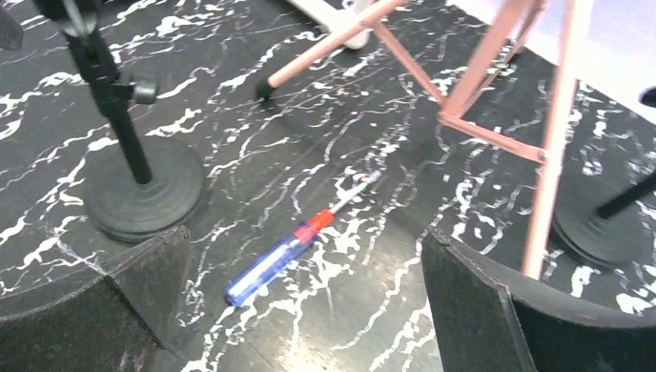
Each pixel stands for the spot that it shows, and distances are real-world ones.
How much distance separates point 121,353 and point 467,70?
1.261 ft

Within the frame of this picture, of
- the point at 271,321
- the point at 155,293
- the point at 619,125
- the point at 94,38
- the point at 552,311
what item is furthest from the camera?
the point at 619,125

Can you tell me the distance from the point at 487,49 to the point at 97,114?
1.293 ft

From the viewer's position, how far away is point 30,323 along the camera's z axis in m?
0.07

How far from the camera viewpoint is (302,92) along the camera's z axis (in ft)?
1.61

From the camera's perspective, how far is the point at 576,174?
486 millimetres

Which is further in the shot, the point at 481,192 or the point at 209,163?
the point at 481,192

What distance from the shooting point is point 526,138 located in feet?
1.67

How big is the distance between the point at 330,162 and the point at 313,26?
0.727 feet

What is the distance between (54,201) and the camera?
14.78 inches

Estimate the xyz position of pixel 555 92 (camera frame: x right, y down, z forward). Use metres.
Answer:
(0.170, -0.070, 0.309)

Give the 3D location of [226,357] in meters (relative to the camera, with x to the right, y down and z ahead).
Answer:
(-0.082, 0.138, 0.331)

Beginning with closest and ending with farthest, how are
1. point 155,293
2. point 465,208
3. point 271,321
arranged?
point 155,293
point 271,321
point 465,208

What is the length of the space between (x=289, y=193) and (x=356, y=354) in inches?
6.48

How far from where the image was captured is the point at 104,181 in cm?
39.1

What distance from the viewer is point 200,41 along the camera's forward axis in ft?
1.68

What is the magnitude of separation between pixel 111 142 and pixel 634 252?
21.68 inches

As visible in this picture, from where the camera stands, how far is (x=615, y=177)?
49.7 cm

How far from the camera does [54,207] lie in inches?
14.67

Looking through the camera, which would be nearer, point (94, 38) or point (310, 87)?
point (94, 38)

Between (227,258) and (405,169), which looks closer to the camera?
(227,258)

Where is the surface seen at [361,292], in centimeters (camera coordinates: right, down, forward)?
(3.0, 9.7, 37.6)

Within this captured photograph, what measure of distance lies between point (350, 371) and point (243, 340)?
9.2 centimetres
